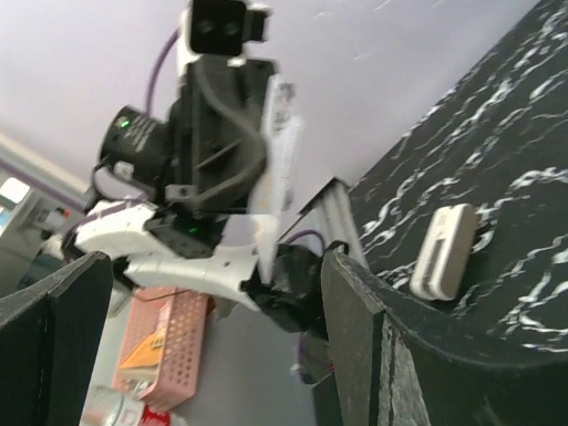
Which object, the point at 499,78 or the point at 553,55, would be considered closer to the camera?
the point at 553,55

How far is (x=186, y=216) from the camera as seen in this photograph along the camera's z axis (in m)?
0.425

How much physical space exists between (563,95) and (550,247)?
0.184 metres

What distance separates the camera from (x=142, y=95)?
725mm

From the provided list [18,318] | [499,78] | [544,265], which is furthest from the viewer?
[499,78]

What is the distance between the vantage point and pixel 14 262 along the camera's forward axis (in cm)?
93.2

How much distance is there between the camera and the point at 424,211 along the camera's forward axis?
60.7 cm

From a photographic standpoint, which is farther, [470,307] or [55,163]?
[55,163]

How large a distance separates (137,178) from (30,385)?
30.7 centimetres

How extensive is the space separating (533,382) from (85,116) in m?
0.789

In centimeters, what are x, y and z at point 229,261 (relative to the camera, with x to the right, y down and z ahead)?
(-6.4, 5.6, 55.2)

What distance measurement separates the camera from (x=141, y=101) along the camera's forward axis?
0.731 metres

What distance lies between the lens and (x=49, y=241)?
996mm

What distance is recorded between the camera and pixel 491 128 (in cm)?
59.0

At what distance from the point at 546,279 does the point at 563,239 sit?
3.9 cm

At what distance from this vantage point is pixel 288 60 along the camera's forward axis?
71.9cm

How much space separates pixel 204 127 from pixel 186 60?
69 millimetres

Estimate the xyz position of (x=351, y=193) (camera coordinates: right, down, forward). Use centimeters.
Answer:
(10.5, -3.2, 77.6)

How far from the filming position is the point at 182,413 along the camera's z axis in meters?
0.837

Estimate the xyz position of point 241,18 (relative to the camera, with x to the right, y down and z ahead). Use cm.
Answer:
(-3.0, -13.5, 32.9)

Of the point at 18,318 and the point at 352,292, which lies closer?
the point at 18,318

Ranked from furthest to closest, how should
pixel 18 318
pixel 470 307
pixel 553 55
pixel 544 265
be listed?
pixel 553 55 > pixel 470 307 > pixel 544 265 > pixel 18 318

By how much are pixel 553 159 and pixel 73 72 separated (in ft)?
2.095
